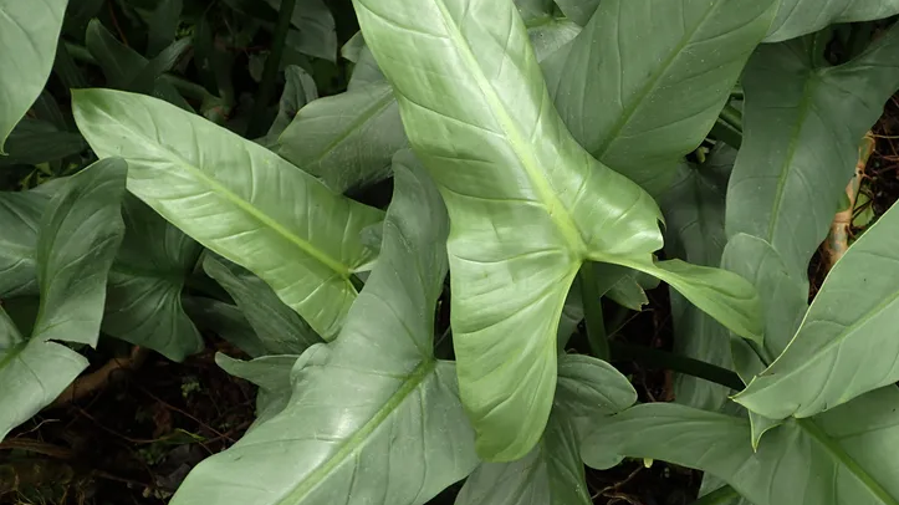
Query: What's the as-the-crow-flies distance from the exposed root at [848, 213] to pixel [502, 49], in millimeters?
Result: about 435 mm
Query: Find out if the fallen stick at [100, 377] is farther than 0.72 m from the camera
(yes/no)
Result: yes
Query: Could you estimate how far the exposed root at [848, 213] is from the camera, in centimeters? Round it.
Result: about 99 cm
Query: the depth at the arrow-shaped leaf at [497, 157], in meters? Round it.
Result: about 0.67 m
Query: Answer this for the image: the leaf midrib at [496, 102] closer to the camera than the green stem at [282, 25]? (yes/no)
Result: yes
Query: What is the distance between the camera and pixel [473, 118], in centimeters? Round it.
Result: about 67 cm
